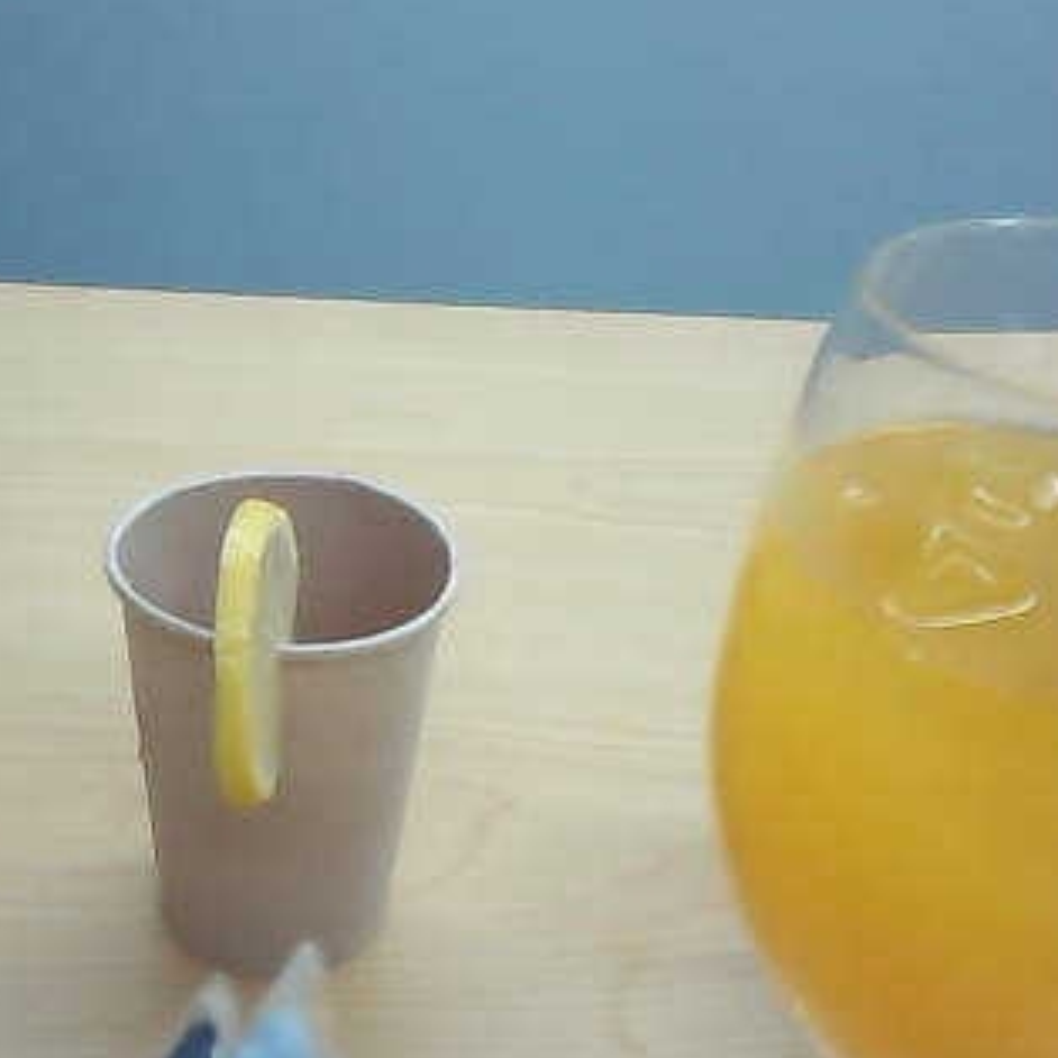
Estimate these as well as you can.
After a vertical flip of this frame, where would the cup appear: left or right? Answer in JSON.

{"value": "left"}

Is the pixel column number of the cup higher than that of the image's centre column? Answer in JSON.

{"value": "no"}

